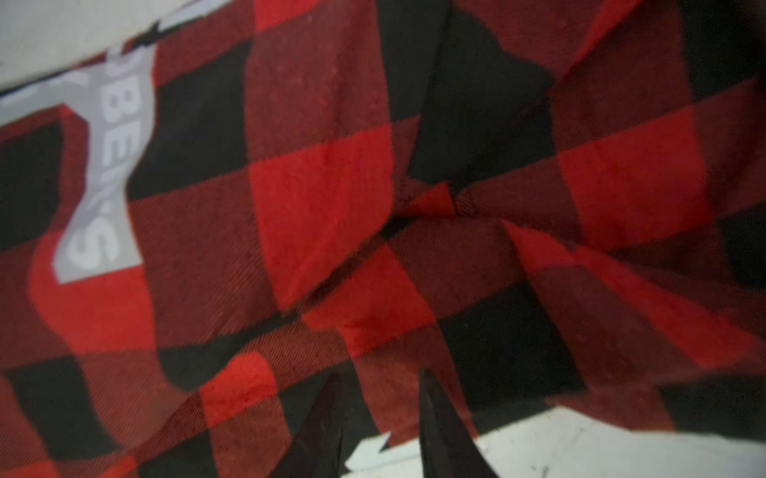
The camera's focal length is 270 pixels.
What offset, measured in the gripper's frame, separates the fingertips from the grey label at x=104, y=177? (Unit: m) left by 0.095 meters, then up by 0.061 meters, then forward by 0.032 meters
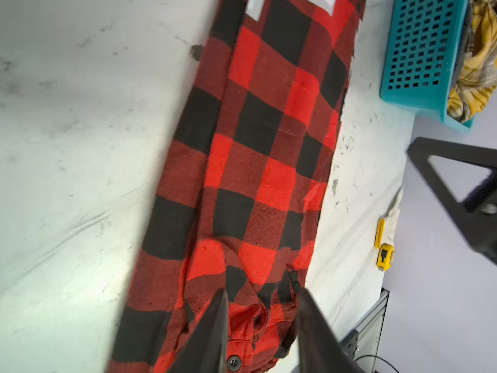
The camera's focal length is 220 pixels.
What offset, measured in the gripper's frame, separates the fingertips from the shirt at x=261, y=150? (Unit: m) left by 0.001 meters, then up by 0.015 meters, then forward by 0.128 meters
